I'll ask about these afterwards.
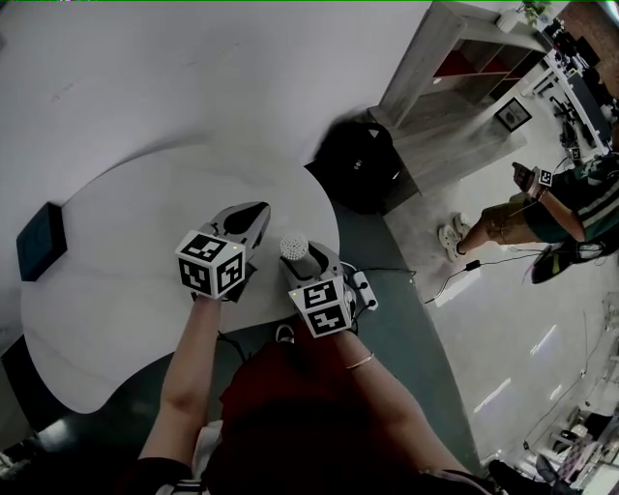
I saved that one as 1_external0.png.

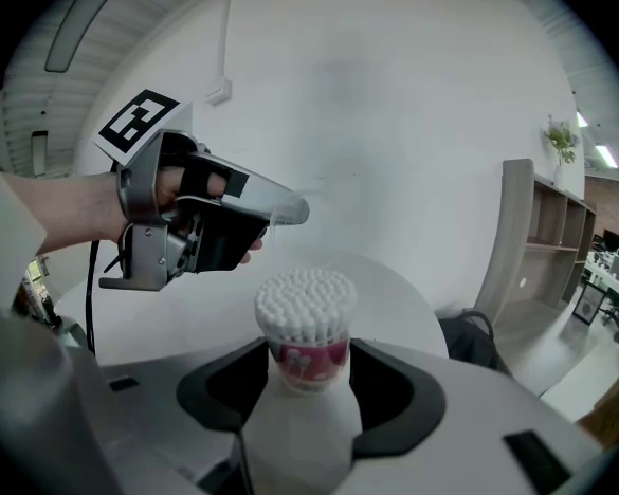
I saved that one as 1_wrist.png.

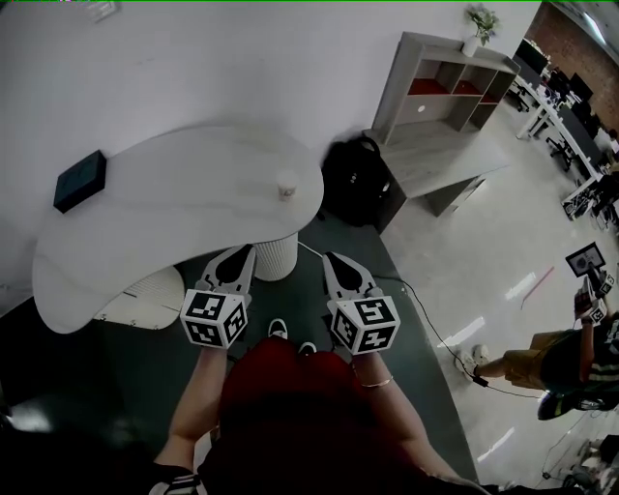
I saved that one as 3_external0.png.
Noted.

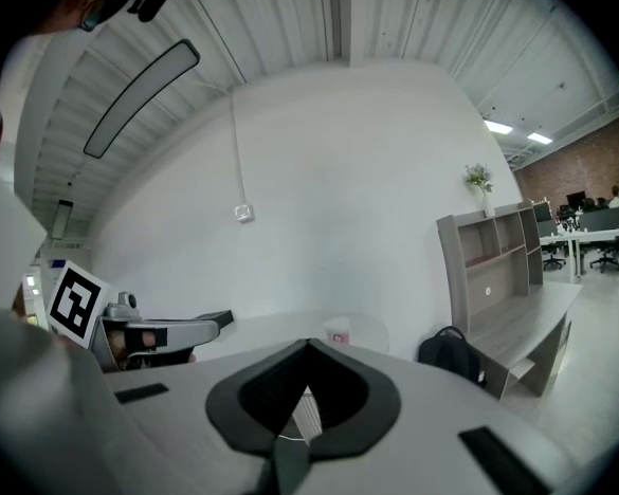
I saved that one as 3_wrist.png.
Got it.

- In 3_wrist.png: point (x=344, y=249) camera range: 78 centimetres
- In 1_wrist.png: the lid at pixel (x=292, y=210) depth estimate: 13 centimetres
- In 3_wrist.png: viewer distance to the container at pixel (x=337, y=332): 32 centimetres
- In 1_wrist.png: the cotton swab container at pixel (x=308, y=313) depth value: 7 centimetres
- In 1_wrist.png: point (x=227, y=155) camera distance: 49 centimetres
